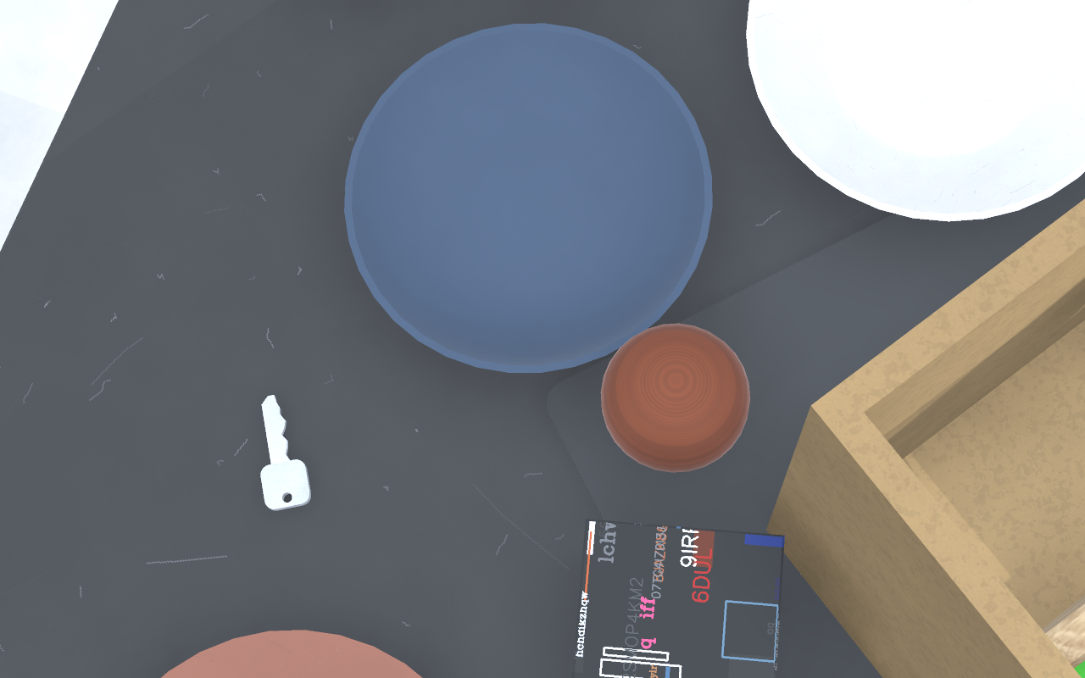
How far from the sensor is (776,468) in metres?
0.742

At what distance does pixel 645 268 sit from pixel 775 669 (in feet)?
0.604

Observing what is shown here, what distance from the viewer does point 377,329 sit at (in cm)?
76.7

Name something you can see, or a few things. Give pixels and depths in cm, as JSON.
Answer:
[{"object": "ball", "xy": [675, 397], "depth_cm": 69.4}]

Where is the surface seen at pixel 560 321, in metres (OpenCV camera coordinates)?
(0.007, -0.007, 0.756)

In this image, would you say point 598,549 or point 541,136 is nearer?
point 598,549

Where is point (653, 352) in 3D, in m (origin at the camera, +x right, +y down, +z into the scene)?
(0.041, 0.005, 0.702)

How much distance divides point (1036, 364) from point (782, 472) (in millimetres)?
108

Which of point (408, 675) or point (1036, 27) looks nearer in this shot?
point (408, 675)

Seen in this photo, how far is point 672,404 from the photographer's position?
0.694m

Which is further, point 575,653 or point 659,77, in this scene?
point 659,77

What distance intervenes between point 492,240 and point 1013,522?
0.233 metres

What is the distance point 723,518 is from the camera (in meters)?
0.738

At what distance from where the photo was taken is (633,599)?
25.66 inches

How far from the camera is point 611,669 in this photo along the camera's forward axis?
0.646 metres

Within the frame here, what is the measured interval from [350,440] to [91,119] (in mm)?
179

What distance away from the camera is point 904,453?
0.721 meters

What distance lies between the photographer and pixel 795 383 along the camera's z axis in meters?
0.750
